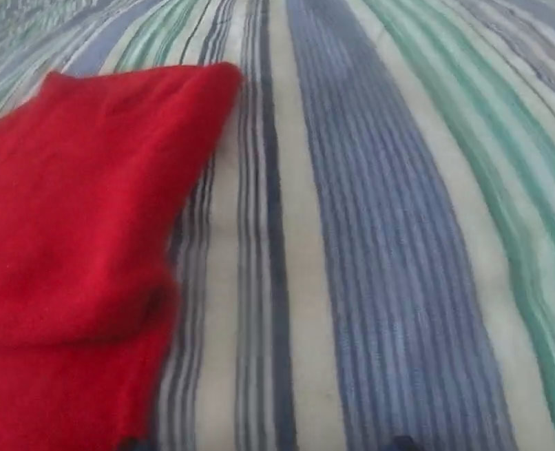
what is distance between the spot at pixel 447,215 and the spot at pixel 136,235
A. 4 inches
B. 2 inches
A. 4 inches
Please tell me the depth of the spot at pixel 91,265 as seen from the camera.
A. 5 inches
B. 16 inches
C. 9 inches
A. 5 inches
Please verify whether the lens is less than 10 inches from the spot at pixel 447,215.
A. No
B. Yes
B. Yes
